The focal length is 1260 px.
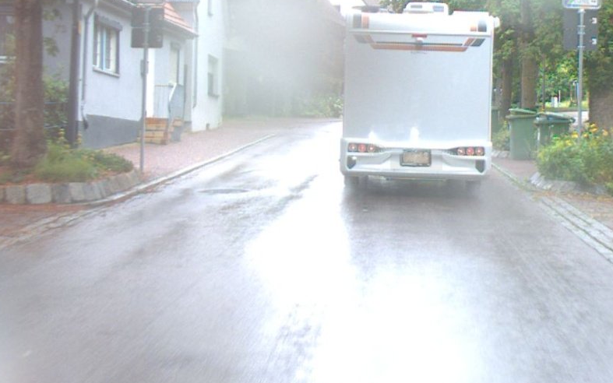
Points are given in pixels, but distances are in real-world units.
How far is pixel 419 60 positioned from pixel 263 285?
8.70 meters

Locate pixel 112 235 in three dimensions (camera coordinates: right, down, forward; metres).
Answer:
(-2.03, 0.43, 13.62)

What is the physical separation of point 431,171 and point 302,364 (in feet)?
36.4

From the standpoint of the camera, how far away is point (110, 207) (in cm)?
1666

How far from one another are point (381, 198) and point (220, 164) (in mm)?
8343

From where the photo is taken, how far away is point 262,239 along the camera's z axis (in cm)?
1288

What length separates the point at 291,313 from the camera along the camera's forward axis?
29.3ft

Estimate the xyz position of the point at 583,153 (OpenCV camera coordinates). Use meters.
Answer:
(4.38, -0.56, 19.67)

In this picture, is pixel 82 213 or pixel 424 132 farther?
pixel 424 132

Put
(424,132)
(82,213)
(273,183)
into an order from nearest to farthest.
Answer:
(82,213)
(424,132)
(273,183)

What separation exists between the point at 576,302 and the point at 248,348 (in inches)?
113

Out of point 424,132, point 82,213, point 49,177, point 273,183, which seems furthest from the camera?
point 273,183

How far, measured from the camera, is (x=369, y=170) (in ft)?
59.3

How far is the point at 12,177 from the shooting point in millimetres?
16528

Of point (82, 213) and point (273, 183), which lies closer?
point (82, 213)

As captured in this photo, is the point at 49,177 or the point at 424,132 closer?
the point at 49,177

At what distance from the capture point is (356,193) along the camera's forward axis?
18.4 m

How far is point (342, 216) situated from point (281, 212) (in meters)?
0.77

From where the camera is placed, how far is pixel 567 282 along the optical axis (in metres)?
10.2

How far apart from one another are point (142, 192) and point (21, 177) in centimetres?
260

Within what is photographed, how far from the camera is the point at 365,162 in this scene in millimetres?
18102

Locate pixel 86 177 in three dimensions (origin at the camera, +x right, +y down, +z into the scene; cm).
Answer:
(-292, -18, 1721)

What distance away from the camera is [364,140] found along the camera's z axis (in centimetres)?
1810
